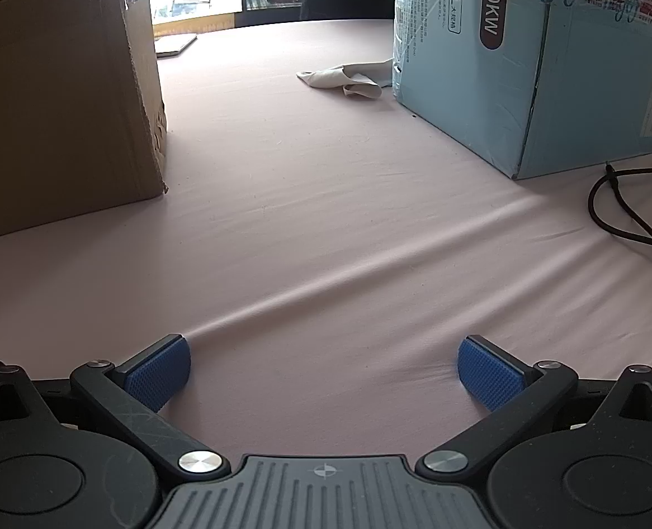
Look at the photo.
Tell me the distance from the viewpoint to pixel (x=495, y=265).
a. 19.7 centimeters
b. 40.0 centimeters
a. 19.7 centimeters
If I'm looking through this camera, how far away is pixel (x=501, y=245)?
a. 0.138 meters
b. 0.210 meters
b. 0.210 meters
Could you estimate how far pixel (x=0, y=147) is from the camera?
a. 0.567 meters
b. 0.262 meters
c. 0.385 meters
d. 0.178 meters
d. 0.178 meters
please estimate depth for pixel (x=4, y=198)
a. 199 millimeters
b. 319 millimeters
a. 199 millimeters
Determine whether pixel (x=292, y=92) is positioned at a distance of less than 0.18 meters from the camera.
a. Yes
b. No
b. No
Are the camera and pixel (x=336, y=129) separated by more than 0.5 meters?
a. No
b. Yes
a. No
